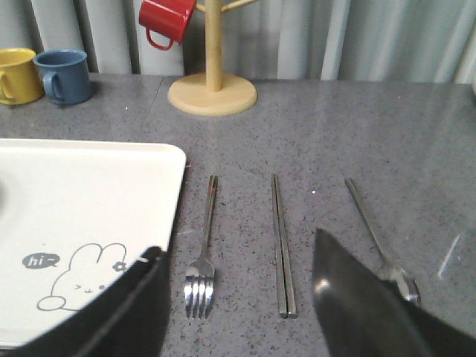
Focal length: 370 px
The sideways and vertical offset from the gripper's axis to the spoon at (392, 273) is 5.4 in right and 5.2 in down.
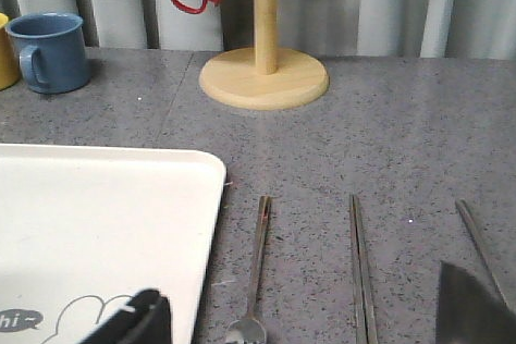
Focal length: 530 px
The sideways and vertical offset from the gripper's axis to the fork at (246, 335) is 1.3 in left and 5.0 in down.
